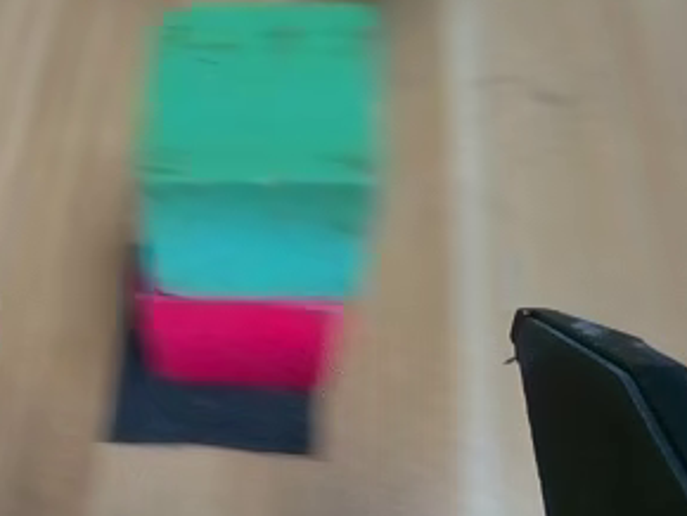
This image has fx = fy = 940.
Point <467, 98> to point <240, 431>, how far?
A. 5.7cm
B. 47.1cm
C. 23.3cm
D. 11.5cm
D
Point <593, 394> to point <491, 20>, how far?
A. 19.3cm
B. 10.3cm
A
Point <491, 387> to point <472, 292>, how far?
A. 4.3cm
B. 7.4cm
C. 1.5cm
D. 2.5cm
D
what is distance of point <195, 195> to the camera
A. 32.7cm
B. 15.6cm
B
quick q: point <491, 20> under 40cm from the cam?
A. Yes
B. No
A
